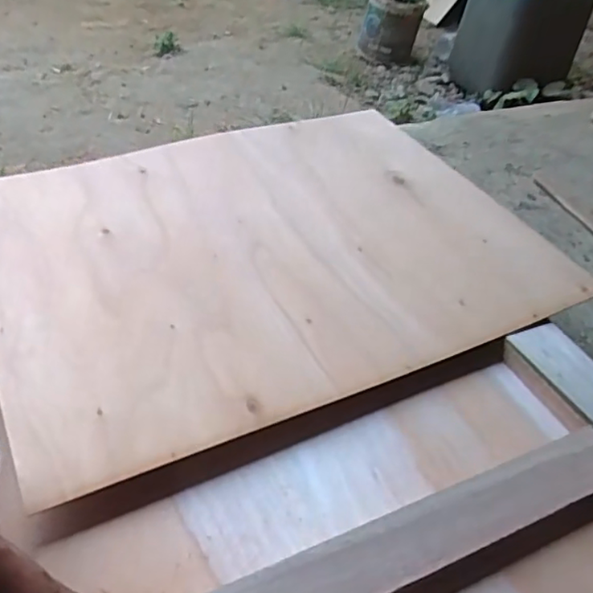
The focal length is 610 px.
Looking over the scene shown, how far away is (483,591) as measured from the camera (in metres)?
0.548

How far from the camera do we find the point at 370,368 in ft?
2.278

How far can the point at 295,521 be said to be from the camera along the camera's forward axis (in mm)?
579

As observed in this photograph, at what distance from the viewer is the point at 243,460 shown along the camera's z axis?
2.009 ft

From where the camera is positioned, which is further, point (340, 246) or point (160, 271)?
point (340, 246)

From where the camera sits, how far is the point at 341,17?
7.347ft

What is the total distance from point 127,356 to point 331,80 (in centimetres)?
137.8

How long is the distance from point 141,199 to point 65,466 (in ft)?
1.391

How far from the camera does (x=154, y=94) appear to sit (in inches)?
62.02

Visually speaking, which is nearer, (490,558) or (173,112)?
(490,558)

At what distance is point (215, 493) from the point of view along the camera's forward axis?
59.2 centimetres

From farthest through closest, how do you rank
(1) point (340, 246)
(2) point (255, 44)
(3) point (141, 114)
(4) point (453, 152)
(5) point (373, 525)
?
(2) point (255, 44)
(3) point (141, 114)
(4) point (453, 152)
(1) point (340, 246)
(5) point (373, 525)

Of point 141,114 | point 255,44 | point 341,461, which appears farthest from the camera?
point 255,44

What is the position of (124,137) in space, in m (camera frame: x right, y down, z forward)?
(-0.416, -0.385, 1.437)

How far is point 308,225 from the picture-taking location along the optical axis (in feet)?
2.869

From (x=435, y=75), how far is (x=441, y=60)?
4.92 inches

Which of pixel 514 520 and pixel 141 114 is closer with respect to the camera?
pixel 514 520

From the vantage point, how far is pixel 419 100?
1762 mm

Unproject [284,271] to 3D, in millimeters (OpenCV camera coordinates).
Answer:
(-16, -32, 797)

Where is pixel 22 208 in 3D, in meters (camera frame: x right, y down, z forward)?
(-0.384, -0.124, 0.829)

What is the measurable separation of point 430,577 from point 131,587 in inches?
10.05

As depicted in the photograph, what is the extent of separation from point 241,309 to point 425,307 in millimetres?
236

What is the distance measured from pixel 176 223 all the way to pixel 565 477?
54.8cm
